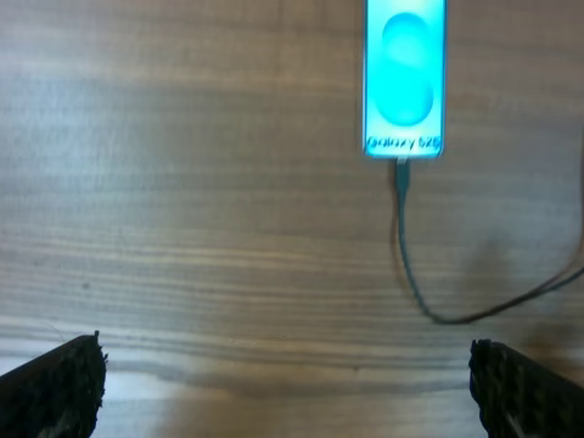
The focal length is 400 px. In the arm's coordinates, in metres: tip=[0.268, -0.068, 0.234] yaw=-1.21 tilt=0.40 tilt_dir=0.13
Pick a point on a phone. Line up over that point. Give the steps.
Phone: pixel (404, 96)
Going straight down, the gripper lands at: (267, 239)
Offset right in the image: about 0.116 m
Offset up in the image: about 0.123 m
Image right, in the arm's axes = (cos(yaw), sin(yaw)) = (cos(-1.21), sin(-1.21)) = (0.353, -0.936)
Image up, in the arm's axes = (-sin(yaw), cos(yaw)) = (0.936, 0.353)
Move = offset right * image right + offset up * image up = 0.116 * (0.353, -0.936) + 0.123 * (0.936, 0.353) = (0.156, -0.065) m
New position = tip + move = (0.268, -0.068) + (0.156, -0.065) = (0.424, -0.133) m
Distance to move = sqrt(0.156^2 + (-0.065)^2) = 0.169 m
Lined up to begin with (within 0.02 m)? 0.169 >= 0.02, so no
